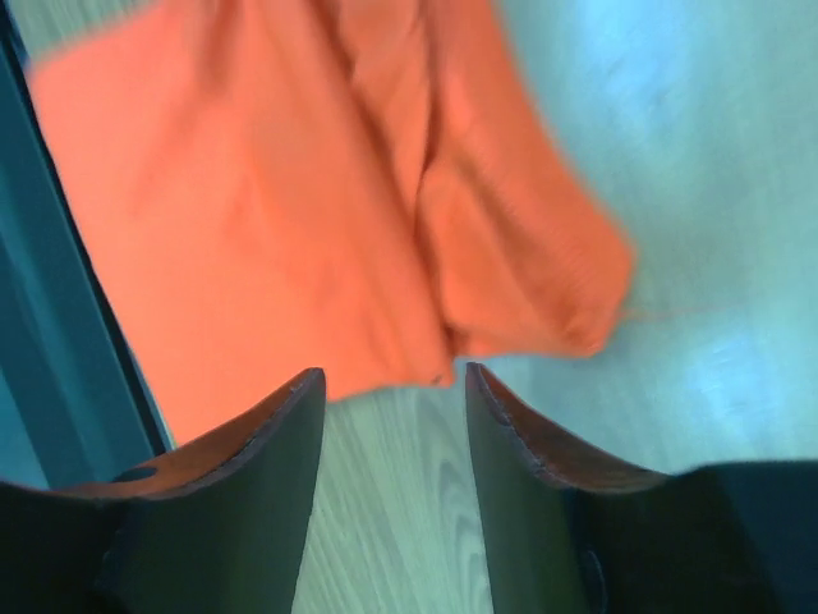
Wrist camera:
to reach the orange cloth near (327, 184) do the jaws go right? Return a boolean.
false
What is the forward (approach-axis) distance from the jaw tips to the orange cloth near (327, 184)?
9.6 centimeters
